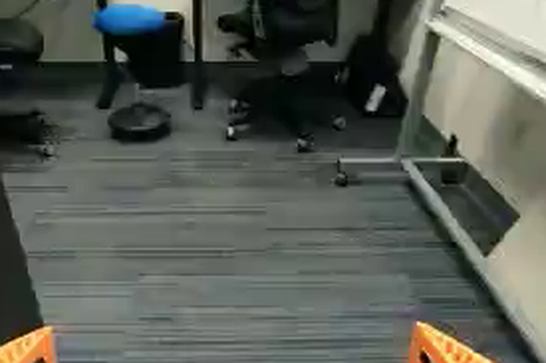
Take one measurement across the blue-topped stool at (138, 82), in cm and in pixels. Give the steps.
Physical span ≈ 61.0 cm
Edge pixels: (138, 6), (138, 141)
Span in pixels = 141 − 6 = 135 px
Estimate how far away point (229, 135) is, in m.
2.369
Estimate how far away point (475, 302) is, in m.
1.441
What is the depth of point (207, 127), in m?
2.522
